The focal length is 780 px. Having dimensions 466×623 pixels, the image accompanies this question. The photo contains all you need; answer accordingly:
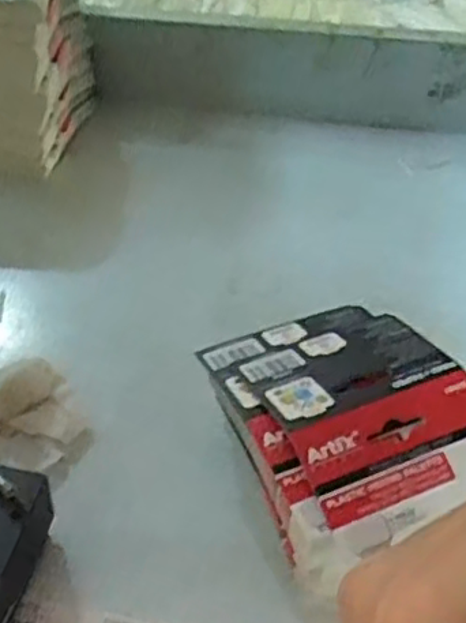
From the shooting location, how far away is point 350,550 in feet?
1.139

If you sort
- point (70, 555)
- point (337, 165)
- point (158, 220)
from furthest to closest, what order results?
1. point (337, 165)
2. point (158, 220)
3. point (70, 555)

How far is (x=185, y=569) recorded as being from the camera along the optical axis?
0.398 metres

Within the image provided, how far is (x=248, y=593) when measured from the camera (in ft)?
1.270

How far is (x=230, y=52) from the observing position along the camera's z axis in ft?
2.236

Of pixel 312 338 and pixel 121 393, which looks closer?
pixel 312 338

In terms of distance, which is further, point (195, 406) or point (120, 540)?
point (195, 406)

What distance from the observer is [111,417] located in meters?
0.463

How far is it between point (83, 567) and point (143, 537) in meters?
0.036

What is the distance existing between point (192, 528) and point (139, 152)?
360 millimetres

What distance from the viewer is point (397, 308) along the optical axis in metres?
0.550

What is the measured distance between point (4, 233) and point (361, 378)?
0.314m

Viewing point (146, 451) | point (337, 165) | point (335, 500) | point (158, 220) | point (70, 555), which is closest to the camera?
point (335, 500)

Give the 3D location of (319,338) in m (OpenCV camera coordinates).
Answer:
(0.047, 0.015, 0.427)

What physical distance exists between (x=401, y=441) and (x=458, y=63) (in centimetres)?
41.5

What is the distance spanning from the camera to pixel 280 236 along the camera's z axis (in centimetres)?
59.5

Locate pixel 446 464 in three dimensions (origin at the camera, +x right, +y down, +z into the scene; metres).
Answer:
(0.100, 0.072, 0.371)

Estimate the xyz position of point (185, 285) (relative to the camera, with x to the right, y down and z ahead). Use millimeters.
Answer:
(-33, -18, 552)

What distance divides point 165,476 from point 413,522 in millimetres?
145

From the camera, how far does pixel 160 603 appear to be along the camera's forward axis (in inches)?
15.00

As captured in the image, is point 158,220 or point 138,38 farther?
point 138,38

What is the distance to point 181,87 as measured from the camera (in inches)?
27.58

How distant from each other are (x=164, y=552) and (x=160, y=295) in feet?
0.637
